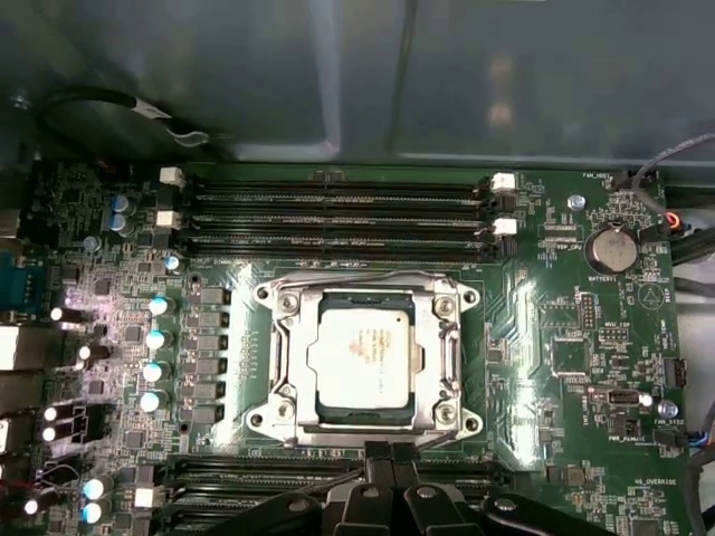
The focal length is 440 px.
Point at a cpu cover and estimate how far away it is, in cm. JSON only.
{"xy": [293, 355], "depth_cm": 19.3}
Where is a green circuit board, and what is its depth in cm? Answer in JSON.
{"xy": [560, 334], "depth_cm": 20.0}
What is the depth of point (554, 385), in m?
0.196
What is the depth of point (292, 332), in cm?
19.5
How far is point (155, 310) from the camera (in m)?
0.193
